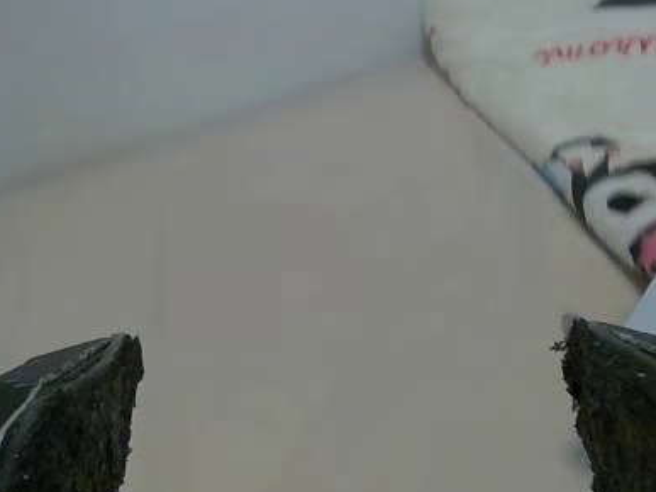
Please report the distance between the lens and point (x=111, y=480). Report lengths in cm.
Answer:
roughly 9.3 centimetres
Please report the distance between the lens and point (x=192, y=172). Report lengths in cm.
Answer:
roughly 76.7 centimetres
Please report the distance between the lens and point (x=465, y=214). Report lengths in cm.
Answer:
roughly 56.1 centimetres
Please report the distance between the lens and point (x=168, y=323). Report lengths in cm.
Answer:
roughly 53.2 centimetres
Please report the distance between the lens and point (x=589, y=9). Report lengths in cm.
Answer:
roughly 74.4 centimetres
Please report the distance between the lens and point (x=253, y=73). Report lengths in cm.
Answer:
roughly 85.3 centimetres
